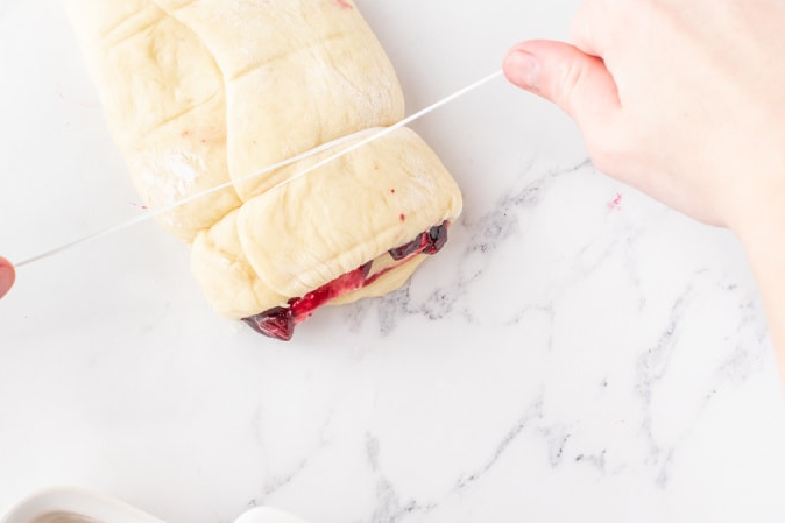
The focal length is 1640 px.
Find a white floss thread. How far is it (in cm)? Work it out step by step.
Location: (266, 169)
Edges: (18, 266), (500, 77)
Size in pixels = sqrt((500 - 18)^2 + (266 - 77)^2) = 518 px
Physical size ≈ 18.6 cm
Distance = focal length * physical size / size in pixels = 1640 * 18.6 / 518 = 58.9 cm
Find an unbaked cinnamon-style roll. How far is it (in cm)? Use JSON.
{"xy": [218, 33], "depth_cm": 58.8}
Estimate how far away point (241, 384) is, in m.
0.635
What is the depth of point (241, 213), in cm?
58.6
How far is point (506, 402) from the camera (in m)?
0.637
